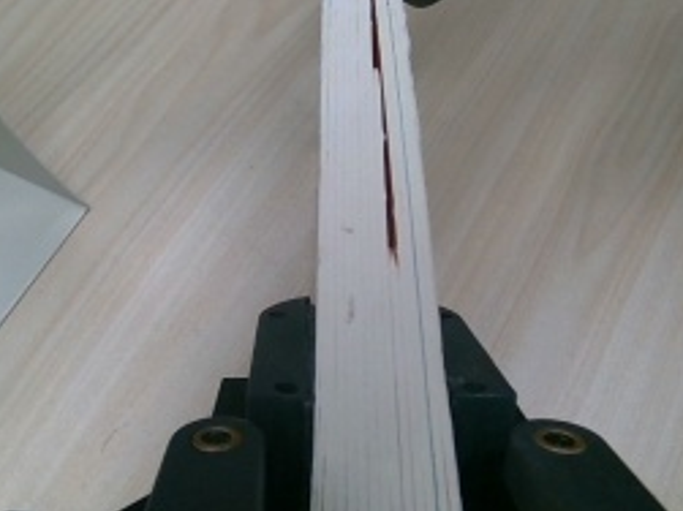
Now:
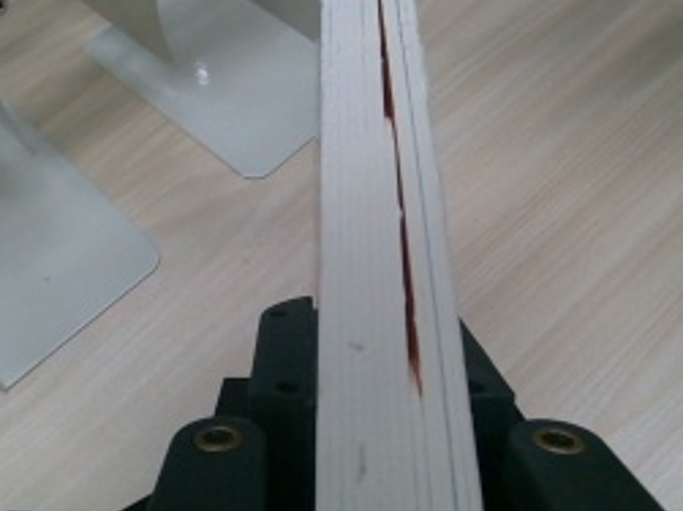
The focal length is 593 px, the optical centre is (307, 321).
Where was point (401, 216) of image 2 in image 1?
moved
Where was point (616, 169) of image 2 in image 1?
hidden
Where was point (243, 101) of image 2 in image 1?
out of view
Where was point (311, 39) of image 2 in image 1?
[5, 169]
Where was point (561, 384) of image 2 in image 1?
out of view
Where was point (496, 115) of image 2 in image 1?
[233, 216]
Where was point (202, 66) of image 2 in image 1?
out of view
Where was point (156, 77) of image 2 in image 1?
out of view
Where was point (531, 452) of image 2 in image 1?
on the gripper
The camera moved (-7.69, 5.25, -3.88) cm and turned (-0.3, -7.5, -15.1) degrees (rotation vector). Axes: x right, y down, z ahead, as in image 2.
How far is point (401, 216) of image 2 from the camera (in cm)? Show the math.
In image 1: it moved, so can't triangulate
Depth ≈ 9.4 cm
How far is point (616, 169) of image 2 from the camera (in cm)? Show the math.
In image 1: hidden, so can't triangulate
Depth ≈ 26.7 cm
